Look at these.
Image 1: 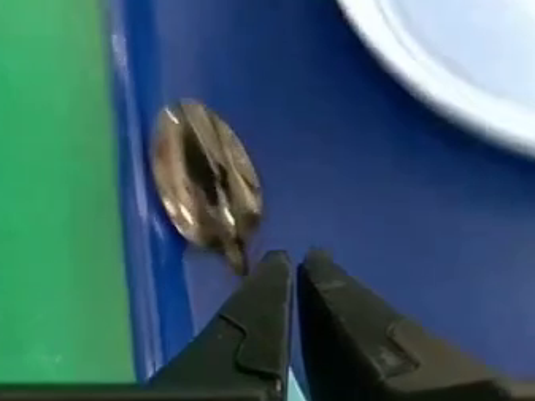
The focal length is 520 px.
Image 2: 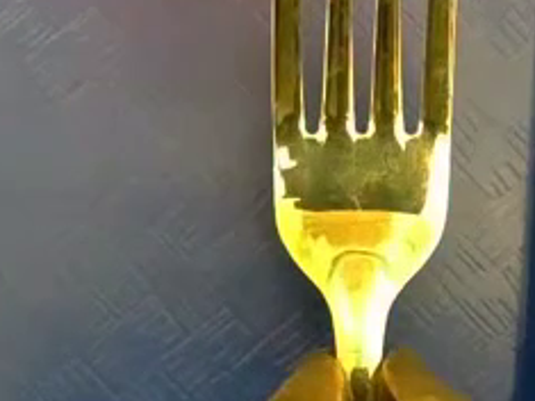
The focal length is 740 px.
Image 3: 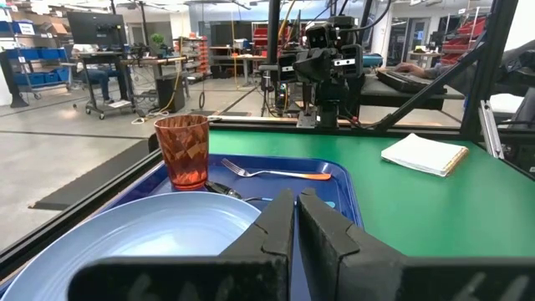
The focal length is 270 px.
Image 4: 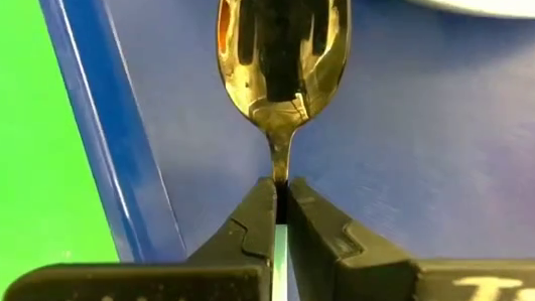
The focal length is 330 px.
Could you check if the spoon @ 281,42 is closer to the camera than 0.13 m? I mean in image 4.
yes
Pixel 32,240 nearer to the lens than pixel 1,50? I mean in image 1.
yes
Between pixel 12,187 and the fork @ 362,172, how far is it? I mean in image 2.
0.060 m
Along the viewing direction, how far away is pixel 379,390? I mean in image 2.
0.091 m
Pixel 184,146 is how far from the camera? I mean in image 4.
0.156 m
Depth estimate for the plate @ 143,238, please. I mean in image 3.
0.306 m
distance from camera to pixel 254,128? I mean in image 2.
0.125 m
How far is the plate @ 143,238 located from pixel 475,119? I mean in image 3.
0.717 m
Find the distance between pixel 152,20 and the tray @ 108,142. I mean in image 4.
0.064 m
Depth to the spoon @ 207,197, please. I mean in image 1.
0.225 m
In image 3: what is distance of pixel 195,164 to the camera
0.411 m
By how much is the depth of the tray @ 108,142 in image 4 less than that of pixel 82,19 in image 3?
3.401 m
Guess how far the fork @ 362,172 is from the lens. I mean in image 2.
0.109 m
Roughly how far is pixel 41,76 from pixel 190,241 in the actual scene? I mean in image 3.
5.371 m
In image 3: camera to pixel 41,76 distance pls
4.181 m
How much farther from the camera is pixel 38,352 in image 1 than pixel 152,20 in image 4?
0.054 m
